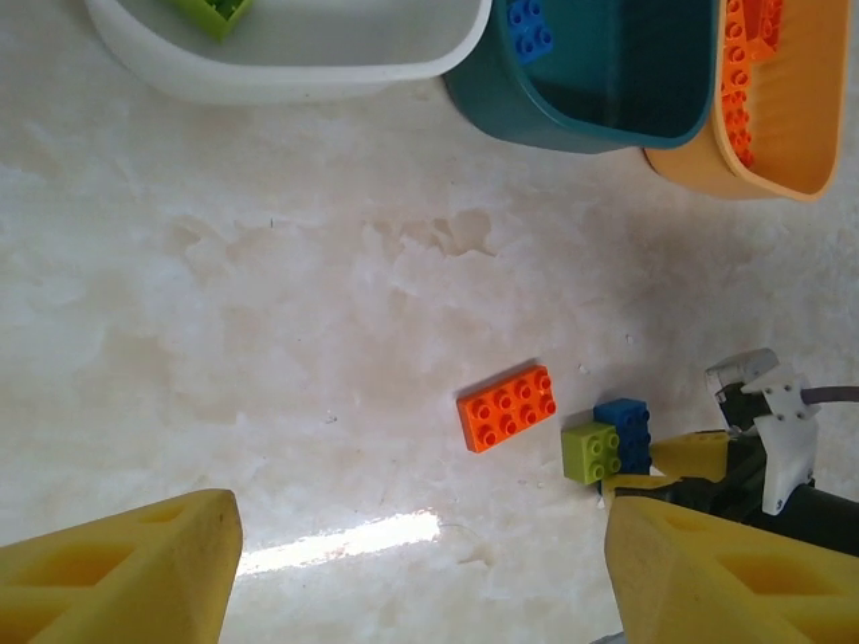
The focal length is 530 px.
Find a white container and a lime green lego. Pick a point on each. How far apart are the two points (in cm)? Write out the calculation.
White container: pixel (297, 50), depth ≈ 24.7 cm
Lime green lego: pixel (588, 446), depth ≈ 33.3 cm
Offset in the image plane ≈ 26.3 cm
Depth offset = 33.3 - 24.7 = 8.6 cm
Distance = √(offset in the image plane² + depth offset²) = √(26.3² + 8.6²) = 27.7 cm
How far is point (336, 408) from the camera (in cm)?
26.6
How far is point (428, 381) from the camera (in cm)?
29.4
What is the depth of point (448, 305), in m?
0.30
